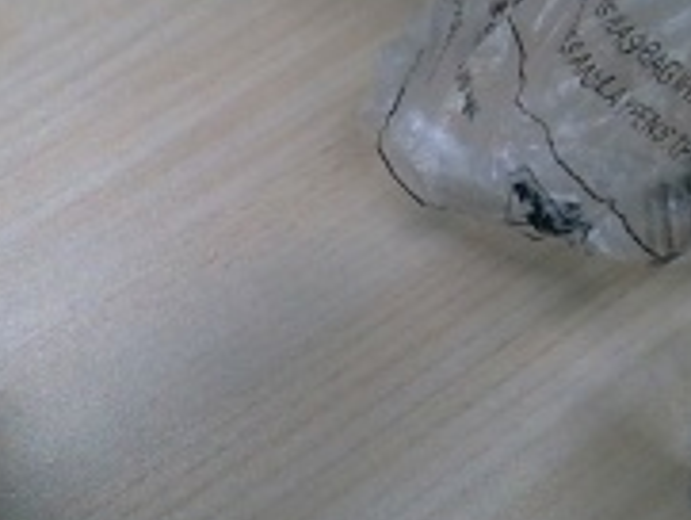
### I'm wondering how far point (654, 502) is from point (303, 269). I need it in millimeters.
Roughly 51 millimeters.

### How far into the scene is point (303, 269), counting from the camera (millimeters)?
112 millimeters or so.

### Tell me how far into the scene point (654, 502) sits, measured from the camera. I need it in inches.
I'd estimate 4.0 inches.

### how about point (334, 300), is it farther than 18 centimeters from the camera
Nope

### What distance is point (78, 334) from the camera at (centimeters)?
10.4 centimeters, roughly.

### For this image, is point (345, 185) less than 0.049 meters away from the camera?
Nope

